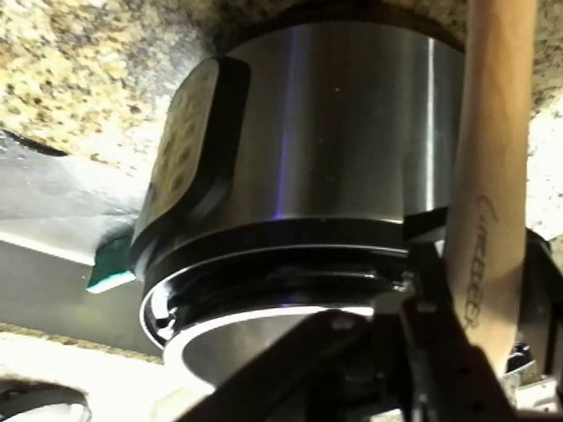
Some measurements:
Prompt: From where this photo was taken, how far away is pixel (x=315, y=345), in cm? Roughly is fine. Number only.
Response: 11

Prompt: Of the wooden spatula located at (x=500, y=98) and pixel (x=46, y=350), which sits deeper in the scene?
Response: pixel (x=46, y=350)

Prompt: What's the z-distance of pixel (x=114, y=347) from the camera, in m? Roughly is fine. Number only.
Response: 1.03

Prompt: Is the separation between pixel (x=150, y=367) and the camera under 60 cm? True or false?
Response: false

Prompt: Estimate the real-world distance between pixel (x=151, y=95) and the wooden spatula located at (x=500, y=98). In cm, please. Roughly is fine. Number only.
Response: 36

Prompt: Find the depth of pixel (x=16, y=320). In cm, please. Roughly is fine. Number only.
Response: 98

